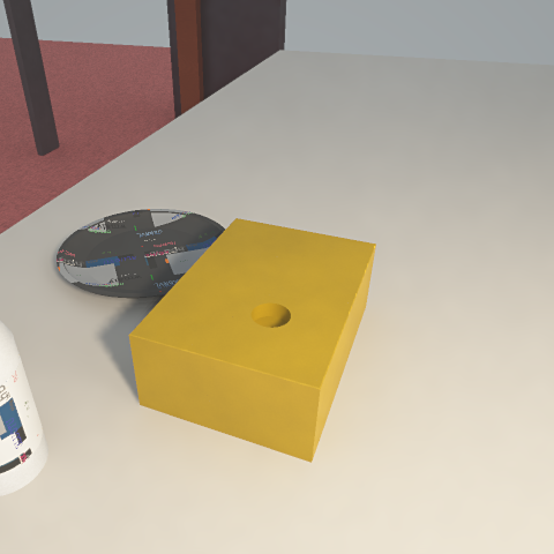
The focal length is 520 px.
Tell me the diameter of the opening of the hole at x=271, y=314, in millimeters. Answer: 22
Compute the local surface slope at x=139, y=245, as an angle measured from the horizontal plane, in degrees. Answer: 0
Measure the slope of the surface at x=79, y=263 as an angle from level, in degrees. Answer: 21
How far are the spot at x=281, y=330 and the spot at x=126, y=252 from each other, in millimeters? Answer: 211
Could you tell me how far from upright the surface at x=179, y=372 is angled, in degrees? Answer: 0
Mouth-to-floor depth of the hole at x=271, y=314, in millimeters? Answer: 9
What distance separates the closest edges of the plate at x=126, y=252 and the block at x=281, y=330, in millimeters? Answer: 8
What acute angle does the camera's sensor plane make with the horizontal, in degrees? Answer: 57
